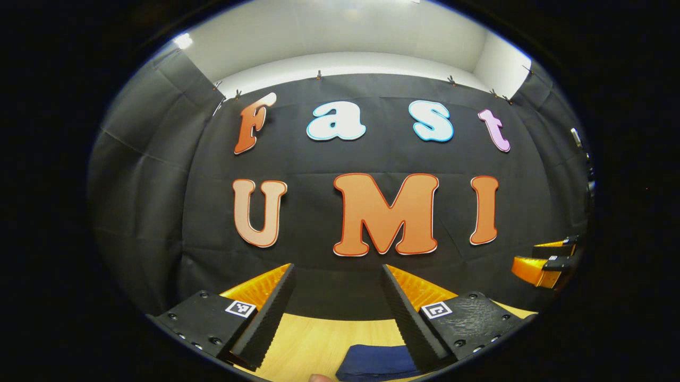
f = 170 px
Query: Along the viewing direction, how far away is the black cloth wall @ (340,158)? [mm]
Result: 607 millimetres
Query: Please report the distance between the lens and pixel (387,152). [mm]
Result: 590 millimetres
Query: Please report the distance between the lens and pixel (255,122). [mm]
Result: 692 millimetres
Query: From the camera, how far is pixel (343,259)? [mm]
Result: 540 millimetres
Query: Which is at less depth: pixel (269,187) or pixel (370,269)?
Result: pixel (370,269)
